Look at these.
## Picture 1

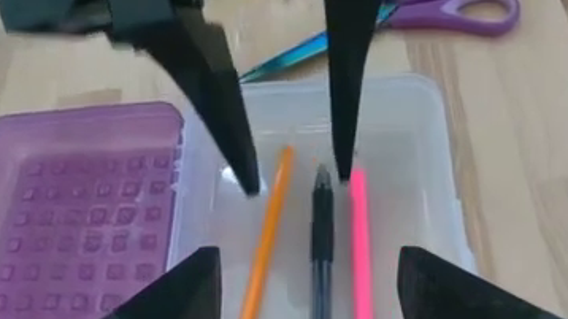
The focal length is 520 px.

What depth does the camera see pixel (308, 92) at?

10.9 inches

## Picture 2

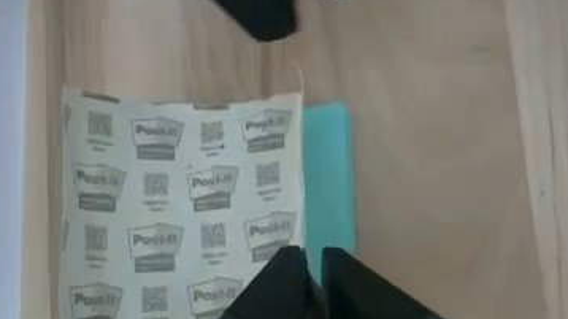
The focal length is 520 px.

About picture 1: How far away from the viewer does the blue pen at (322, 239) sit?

10.1 inches

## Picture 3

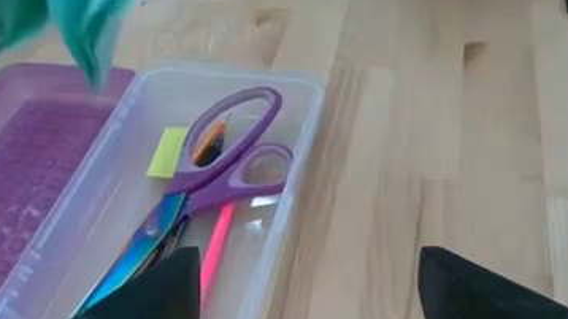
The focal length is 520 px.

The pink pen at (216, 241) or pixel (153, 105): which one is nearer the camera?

the pink pen at (216, 241)

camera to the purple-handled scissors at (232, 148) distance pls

12.6 inches

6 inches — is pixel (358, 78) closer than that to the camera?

no

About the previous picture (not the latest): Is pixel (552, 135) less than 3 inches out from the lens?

no

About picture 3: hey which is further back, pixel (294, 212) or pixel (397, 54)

pixel (397, 54)

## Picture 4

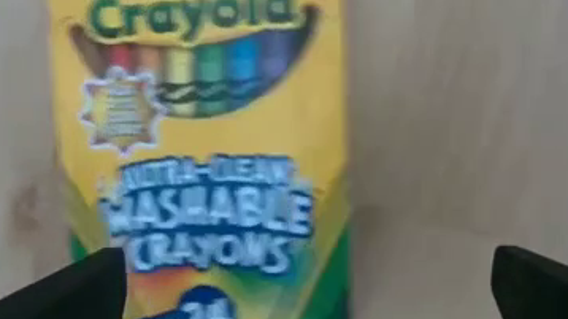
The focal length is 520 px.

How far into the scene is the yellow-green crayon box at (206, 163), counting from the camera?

4.9 inches

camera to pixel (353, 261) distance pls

6.0 inches

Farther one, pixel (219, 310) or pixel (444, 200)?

pixel (444, 200)

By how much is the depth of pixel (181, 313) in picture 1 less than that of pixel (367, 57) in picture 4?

2.9 inches

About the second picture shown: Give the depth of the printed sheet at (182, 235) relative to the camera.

5.5 inches

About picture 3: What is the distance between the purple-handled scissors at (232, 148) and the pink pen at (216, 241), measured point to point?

2.4 inches

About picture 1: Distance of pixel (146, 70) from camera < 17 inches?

yes

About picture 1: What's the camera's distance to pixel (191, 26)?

7.1 inches

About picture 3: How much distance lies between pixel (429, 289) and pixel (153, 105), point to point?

11.9 inches

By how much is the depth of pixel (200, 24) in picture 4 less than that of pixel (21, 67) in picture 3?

11.2 inches

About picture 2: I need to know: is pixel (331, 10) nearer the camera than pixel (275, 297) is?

no

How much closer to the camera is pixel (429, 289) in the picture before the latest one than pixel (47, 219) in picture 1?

7.7 inches

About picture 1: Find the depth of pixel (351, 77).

7.1 inches

